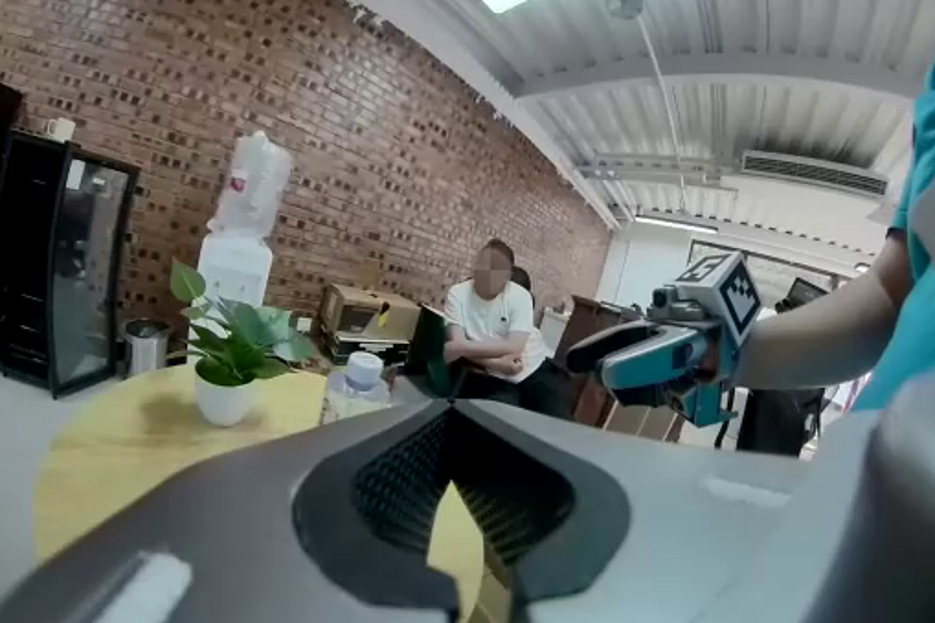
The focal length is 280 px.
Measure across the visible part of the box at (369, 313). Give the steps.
True size ≈ 30.9 cm
Edges: (367, 337), (371, 293)
Size in pixels = sqrt((371 - 367)^2 + (337 - 293)^2) = 44 px
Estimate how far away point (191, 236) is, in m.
1.36
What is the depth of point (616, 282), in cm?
482.6
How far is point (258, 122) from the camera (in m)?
1.46
